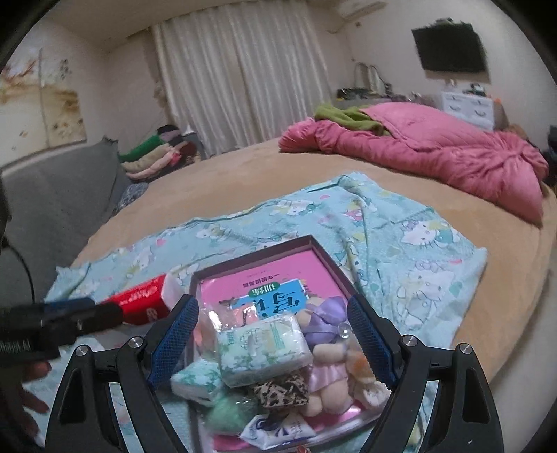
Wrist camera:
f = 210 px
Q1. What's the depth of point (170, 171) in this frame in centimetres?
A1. 172.7

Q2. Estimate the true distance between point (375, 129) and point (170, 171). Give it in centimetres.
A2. 167.8

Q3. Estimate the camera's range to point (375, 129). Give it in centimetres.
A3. 80.9

